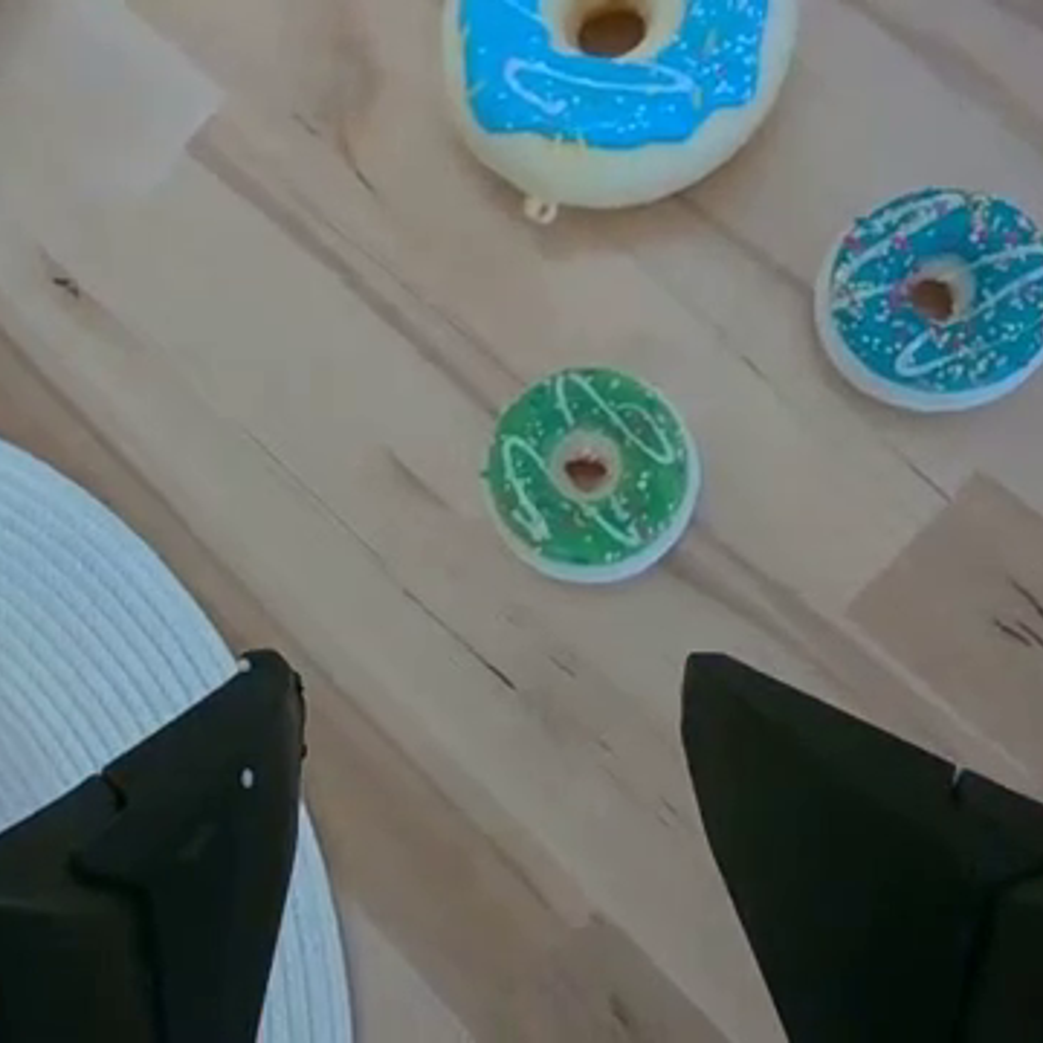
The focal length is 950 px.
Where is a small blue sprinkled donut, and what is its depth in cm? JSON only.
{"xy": [940, 291], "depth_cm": 20.1}
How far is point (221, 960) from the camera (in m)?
0.075
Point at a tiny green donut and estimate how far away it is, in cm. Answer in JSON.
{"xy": [592, 470], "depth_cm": 22.5}
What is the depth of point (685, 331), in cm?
22.9
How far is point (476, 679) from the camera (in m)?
0.232
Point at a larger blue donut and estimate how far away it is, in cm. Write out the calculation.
Pixel: (615, 88)
Edge pixels: (456, 111), (769, 111)
Size in the image = 769 − 456 = 313 px
Actual size ≈ 7.1 cm
Distance = focal length × actual size ÷ size in the image = 950 × 7.1 ÷ 313 = 21.5 cm
